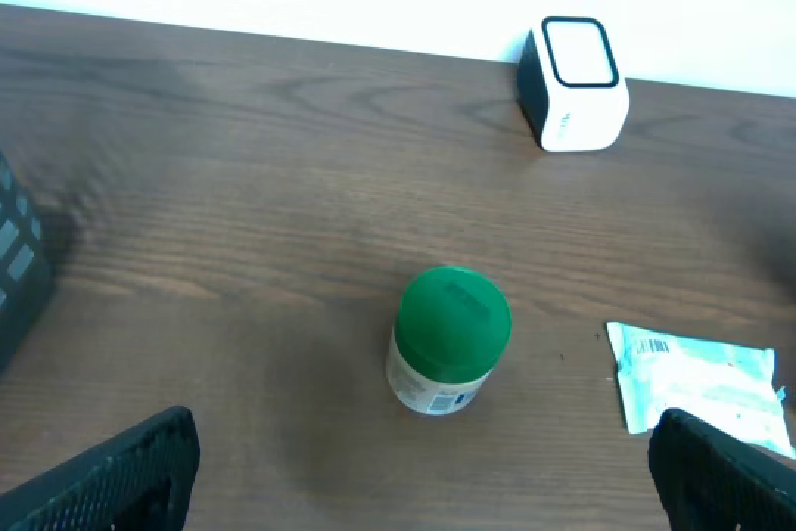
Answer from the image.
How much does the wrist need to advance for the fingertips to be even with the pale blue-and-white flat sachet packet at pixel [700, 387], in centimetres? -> 19.8
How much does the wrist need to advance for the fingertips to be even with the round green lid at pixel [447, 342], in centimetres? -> 14.7
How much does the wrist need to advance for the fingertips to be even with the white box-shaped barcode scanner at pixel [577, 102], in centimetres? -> 40.8
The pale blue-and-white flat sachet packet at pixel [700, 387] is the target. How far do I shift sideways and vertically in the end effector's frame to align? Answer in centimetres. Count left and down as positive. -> [-20.1, 15.6]
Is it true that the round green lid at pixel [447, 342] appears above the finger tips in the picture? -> yes
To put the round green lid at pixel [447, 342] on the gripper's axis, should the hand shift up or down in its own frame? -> down
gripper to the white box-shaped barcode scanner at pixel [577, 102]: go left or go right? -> right
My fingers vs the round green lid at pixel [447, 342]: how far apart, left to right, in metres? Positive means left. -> -0.015
